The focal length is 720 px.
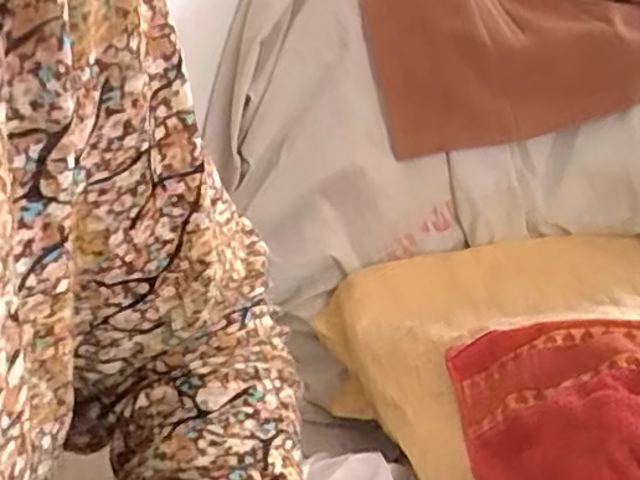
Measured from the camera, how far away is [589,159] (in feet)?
3.036

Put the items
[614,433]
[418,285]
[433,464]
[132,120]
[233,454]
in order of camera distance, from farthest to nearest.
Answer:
[418,285]
[433,464]
[614,433]
[233,454]
[132,120]

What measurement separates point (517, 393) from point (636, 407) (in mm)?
109

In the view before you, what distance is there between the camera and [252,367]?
1.020 ft

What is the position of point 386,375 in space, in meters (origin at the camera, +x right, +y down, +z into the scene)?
(0.066, 0.133, 0.724)

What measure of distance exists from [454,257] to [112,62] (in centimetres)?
72.1

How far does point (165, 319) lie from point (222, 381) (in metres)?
0.034

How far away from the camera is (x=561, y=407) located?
22.35 inches

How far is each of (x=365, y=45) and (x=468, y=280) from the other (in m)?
0.317

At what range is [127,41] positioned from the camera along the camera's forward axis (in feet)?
0.779

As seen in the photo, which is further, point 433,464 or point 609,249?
point 609,249

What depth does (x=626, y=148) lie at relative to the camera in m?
0.924

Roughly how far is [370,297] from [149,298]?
57.1cm

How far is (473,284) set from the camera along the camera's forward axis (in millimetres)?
862

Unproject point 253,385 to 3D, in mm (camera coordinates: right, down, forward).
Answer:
(-27, 59, 304)

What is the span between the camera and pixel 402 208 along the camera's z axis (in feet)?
2.949

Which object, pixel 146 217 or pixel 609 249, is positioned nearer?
pixel 146 217

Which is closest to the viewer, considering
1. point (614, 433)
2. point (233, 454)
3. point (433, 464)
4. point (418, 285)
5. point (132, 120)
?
point (132, 120)

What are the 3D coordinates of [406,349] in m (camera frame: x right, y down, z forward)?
(0.088, 0.111, 0.741)

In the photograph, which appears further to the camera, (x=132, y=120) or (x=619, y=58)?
(x=619, y=58)

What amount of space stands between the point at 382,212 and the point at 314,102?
0.530ft

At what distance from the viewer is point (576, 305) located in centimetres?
83.9

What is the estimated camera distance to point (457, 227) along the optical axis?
3.024ft
